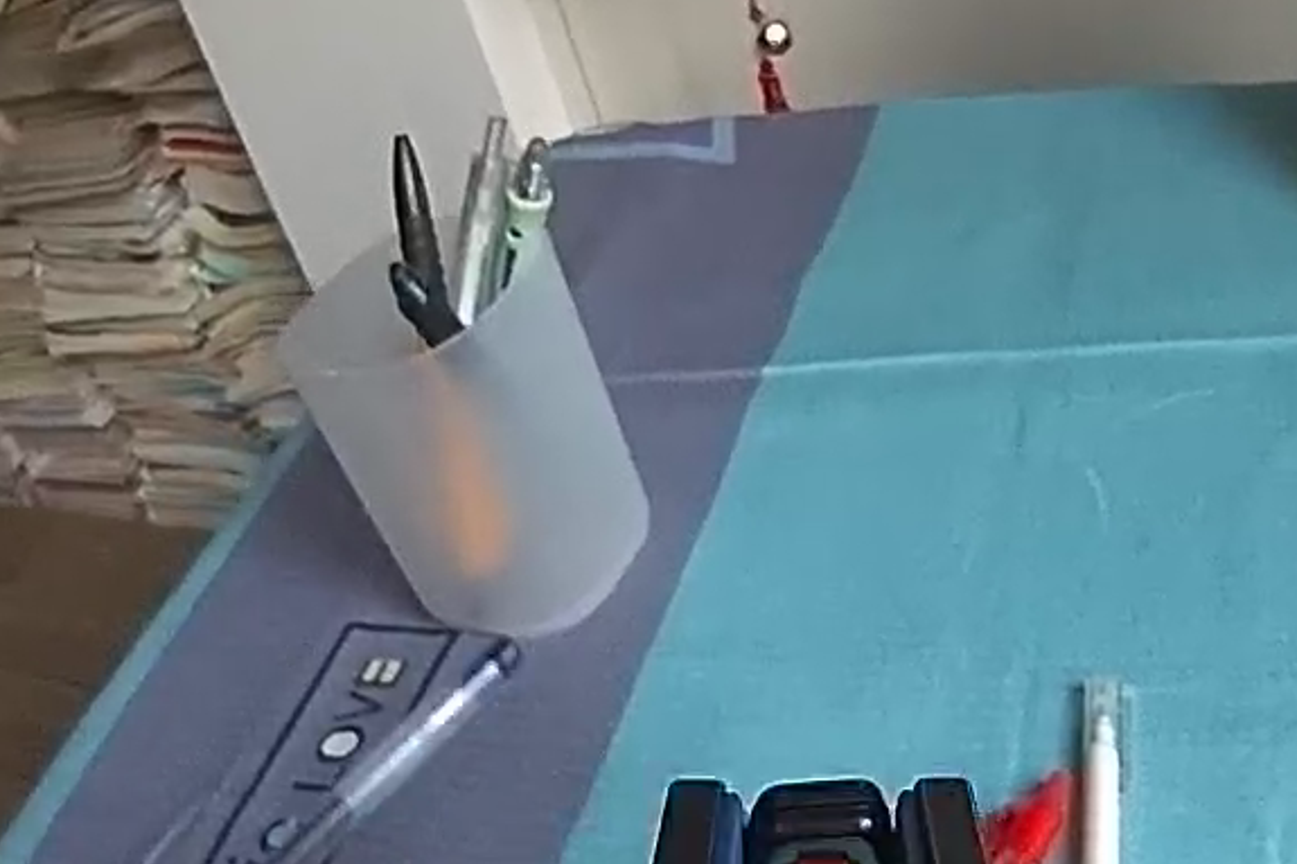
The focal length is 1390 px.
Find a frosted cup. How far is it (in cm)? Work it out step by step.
Location: (490, 461)
Endpoints: (357, 495), (601, 373)
Size in the image = √((601 - 357)² + (495 - 373)²) = 273 px
Real size ≈ 7.2 cm
Depth = focal length × real size / size in the image = 1390 × 7.2 / 273 = 36.7 cm
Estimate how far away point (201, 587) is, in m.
0.426
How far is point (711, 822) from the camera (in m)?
0.111
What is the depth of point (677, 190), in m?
0.560
